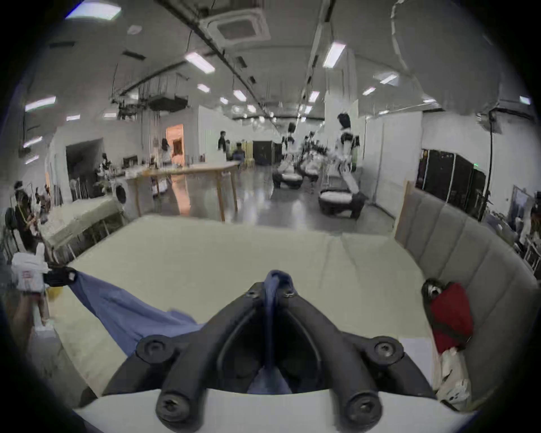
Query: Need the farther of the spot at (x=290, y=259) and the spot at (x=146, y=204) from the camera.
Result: the spot at (x=146, y=204)
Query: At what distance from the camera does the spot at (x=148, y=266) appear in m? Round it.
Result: 0.6 meters
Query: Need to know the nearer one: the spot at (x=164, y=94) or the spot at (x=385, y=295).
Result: the spot at (x=385, y=295)
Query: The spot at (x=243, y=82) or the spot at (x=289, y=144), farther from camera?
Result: the spot at (x=243, y=82)
